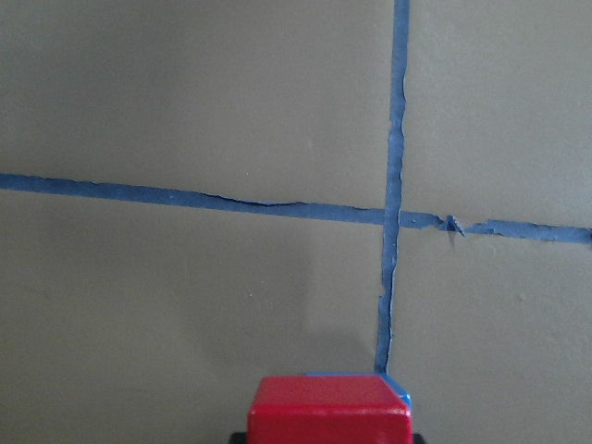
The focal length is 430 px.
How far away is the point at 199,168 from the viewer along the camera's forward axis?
0.856 ft

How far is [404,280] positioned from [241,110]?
14.3 cm

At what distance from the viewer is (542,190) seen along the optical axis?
265mm

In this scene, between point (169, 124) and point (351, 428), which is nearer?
point (351, 428)

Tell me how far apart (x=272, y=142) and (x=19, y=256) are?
0.163 m

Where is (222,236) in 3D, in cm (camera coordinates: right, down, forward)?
(-4.4, 0.7, 25.6)

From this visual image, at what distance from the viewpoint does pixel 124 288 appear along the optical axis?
251mm

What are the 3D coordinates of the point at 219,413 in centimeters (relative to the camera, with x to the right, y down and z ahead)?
(-4.4, 10.7, 24.4)

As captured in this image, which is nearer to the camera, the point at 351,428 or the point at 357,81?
the point at 351,428

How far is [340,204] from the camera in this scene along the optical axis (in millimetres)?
261

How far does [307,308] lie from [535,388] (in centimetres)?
14.1

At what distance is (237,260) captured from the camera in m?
0.255

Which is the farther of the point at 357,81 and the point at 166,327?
the point at 357,81

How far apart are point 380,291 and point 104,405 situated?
17.1 cm

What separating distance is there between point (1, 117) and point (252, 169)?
156mm

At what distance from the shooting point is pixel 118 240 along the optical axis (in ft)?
0.835

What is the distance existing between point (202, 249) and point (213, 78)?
4.20 inches

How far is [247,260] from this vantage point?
0.255 meters

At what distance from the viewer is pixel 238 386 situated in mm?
246

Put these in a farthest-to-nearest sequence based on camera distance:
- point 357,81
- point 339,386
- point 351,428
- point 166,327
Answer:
point 357,81 > point 166,327 > point 339,386 > point 351,428

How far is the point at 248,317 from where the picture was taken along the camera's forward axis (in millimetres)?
251

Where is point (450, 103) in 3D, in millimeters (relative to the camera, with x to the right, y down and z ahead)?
(96, -76, 270)

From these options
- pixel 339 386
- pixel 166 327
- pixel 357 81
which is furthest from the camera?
pixel 357 81
